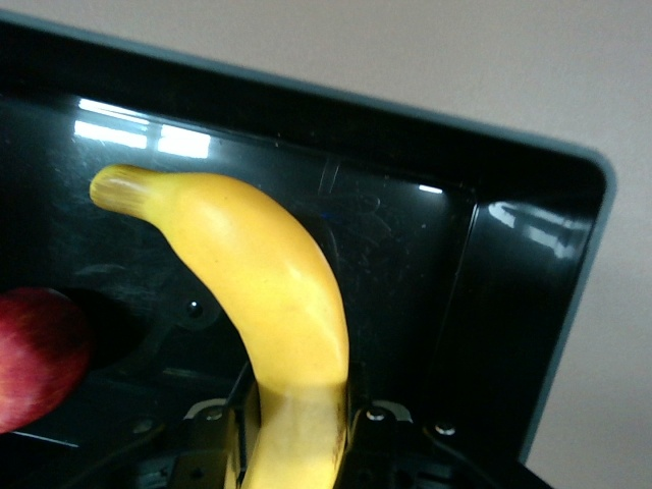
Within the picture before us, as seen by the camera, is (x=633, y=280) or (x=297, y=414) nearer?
(x=297, y=414)

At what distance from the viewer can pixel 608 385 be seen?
0.24m

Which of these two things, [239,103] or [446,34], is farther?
[446,34]

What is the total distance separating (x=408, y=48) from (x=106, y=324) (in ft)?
0.80

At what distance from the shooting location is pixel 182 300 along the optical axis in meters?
0.24

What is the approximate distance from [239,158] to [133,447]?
16.4 cm

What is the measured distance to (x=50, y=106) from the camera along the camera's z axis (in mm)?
228

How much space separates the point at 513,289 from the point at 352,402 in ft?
0.31

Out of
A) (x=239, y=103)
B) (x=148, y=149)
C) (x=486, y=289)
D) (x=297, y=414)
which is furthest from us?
(x=148, y=149)

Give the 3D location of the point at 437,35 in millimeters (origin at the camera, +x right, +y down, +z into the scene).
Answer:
(61, -120, 219)

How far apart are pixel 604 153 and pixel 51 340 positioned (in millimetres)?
314

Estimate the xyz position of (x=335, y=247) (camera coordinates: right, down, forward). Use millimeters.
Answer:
(4, -1, 233)

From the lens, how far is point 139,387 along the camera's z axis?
248 millimetres

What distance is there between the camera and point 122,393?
0.816 feet

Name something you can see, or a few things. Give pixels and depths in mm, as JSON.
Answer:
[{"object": "banana", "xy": [266, 284], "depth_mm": 132}, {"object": "apple", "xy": [36, 350], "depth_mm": 186}, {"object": "glossy box", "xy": [531, 284], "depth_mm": 163}]

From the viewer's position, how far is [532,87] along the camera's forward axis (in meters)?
0.22

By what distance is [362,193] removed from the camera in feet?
0.75

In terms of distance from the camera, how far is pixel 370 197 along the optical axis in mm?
229
